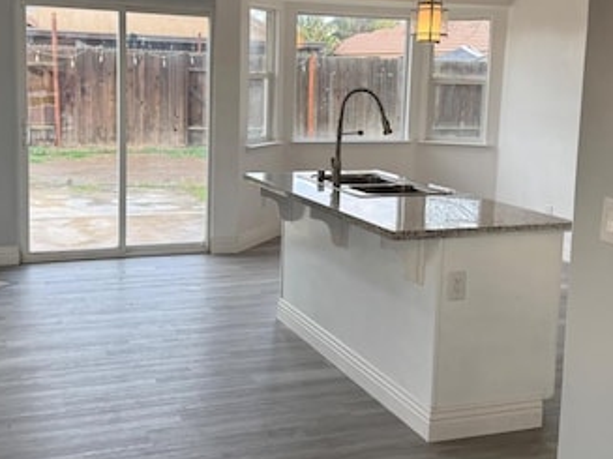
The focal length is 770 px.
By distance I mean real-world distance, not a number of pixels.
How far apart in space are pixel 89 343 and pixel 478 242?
2256 mm

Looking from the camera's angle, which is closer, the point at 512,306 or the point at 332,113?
the point at 512,306

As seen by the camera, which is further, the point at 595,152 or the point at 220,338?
the point at 220,338

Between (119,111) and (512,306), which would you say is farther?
(119,111)

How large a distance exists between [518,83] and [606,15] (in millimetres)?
5266

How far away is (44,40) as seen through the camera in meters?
5.74

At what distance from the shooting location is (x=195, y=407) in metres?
3.48

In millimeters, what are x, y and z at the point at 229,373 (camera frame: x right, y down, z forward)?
(-382, 710, 3876)

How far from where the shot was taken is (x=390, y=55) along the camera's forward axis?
7.37 meters

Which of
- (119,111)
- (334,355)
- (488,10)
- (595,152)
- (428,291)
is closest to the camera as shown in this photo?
(595,152)

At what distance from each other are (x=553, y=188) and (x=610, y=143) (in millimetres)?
4818

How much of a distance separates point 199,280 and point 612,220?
3.93 meters

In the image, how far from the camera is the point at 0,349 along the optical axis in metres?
4.13

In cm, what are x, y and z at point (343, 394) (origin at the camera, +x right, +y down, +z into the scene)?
(17, 77, 368)

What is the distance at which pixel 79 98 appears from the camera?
5934mm

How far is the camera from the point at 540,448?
3243mm

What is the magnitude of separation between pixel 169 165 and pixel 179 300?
63.6 inches

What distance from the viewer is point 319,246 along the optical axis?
13.6 ft

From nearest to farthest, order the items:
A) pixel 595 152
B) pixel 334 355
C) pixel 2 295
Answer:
pixel 595 152 → pixel 334 355 → pixel 2 295

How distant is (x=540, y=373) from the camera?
3425 mm

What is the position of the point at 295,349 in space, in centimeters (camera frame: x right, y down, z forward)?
(-6, 65, 425)

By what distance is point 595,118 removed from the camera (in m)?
2.08

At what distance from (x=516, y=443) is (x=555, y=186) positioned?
3.79 metres
